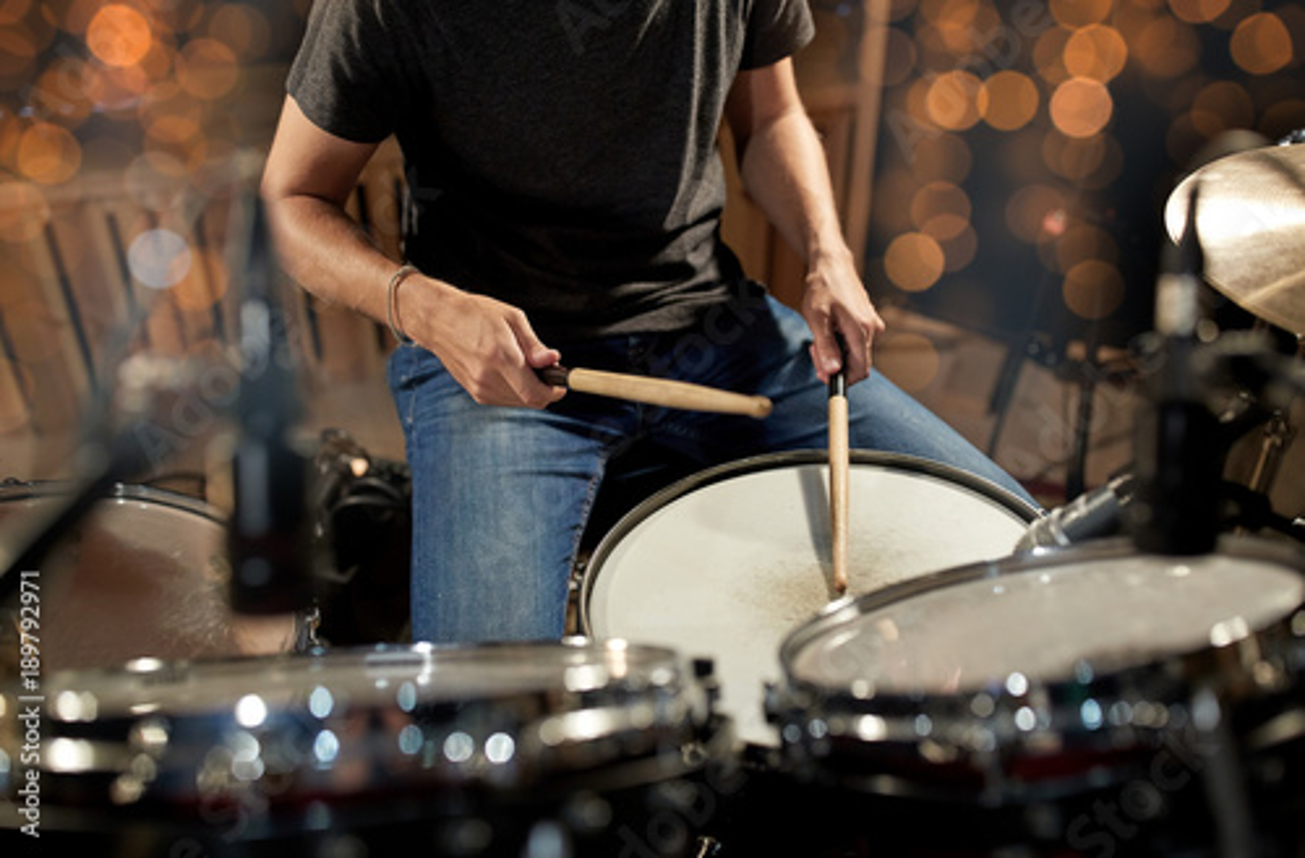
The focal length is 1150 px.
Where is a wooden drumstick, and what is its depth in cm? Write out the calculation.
Location: (656, 392)
Opposite edges: (541, 374), (768, 408)
Apparent span = √((768 − 541)² + (408 − 374)²) = 230 px
Physical span ≈ 17.9 cm
Distance from the camera = focal length × physical span / apparent span = 1150 × 17.9 / 230 = 89.5 cm
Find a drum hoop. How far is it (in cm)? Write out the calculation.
Location: (588, 752)
Opposite edges: (45, 705), (729, 726)
Apparent span = √((729 − 45)² + (726 − 705)²) = 684 px
Physical span ≈ 35.1 cm
Distance from the camera = focal length × physical span / apparent span = 1150 × 35.1 / 684 = 59.0 cm
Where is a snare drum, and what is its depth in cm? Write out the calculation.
Location: (779, 556)
Opposite edges: (580, 614), (1019, 499)
Apparent span = √((1019 − 580)² + (614 − 499)²) = 454 px
Physical span ≈ 34.5 cm
Distance from the camera = focal length × physical span / apparent span = 1150 × 34.5 / 454 = 87.4 cm
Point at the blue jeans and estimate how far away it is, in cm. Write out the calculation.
Location: (578, 442)
Opposite edges: (416, 525), (875, 374)
Apparent span = √((875 − 416)² + (525 − 374)²) = 483 px
Physical span ≈ 42.1 cm
Distance from the camera = focal length × physical span / apparent span = 1150 × 42.1 / 483 = 100.2 cm
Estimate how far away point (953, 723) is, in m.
0.568
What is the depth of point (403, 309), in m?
0.970
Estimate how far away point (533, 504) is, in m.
0.963
